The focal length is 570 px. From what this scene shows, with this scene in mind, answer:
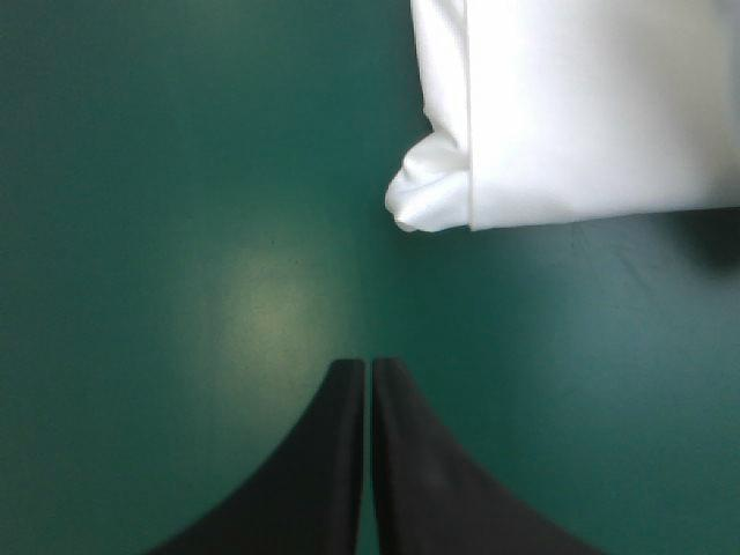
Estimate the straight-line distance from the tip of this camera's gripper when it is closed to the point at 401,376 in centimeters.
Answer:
1.6

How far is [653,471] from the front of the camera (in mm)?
252

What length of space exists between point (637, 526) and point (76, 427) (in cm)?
28.5

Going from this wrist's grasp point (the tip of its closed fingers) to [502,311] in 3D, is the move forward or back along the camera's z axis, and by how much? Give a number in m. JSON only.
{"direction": "forward", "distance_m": 0.139}

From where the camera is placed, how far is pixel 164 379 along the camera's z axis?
0.986 feet

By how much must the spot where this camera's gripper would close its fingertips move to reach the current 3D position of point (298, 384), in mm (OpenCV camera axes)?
(-35, 36, 164)

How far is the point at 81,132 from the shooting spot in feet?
0.977

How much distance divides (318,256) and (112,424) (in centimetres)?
14.9

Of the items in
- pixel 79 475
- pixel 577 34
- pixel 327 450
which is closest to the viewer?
pixel 327 450

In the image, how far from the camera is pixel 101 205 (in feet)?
0.982

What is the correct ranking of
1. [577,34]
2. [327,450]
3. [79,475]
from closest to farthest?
[327,450] → [577,34] → [79,475]

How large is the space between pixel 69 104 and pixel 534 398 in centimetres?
27.2

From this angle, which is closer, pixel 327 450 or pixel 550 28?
pixel 327 450

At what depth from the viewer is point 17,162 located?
12.12 inches

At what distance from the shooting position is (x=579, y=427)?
0.842 ft

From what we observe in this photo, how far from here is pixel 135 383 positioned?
30.5 centimetres

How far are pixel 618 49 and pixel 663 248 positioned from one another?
0.277 ft

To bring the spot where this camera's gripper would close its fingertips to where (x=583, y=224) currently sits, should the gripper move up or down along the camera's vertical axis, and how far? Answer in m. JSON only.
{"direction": "up", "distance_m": 0.042}

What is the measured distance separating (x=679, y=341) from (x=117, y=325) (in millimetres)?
270

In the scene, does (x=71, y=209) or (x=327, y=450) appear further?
(x=71, y=209)

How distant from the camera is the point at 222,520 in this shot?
2.53 inches

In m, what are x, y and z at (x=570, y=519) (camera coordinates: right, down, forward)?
(0.093, 0.122, 0.261)

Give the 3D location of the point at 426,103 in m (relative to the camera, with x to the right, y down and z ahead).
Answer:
(0.027, -0.064, 0.250)

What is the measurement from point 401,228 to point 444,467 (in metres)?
0.176

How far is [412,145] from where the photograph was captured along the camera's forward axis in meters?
0.261

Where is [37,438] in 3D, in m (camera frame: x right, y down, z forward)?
(-0.182, 0.106, 0.322)

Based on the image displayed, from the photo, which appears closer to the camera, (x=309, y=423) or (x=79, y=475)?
(x=309, y=423)
